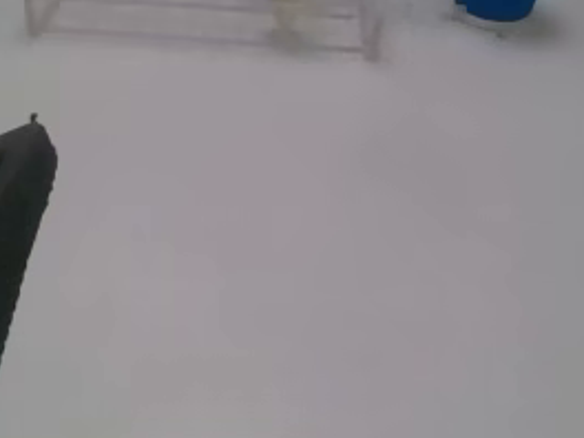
In this photo, of the spot at column 337, row 25 and the spot at column 142, row 233, the more distant one is the spot at column 337, row 25.
In this photo, of the spot at column 248, row 209 and the spot at column 481, row 423, the more distant one is the spot at column 248, row 209.
Relative to the camera, the spot at column 175, row 370 sits at a depth of 11.5 in.
From where the picture was taken, the spot at column 454, row 370 is about 12.0 in away.
Relative to the camera, the spot at column 211, row 308 sits at a depth of 12.5 in.
The distance from the spot at column 248, row 209 to the spot at column 454, row 370 is 5.0 in.
distance from the spot at column 175, row 370 to the spot at column 337, row 25 is roughly 12.0 in
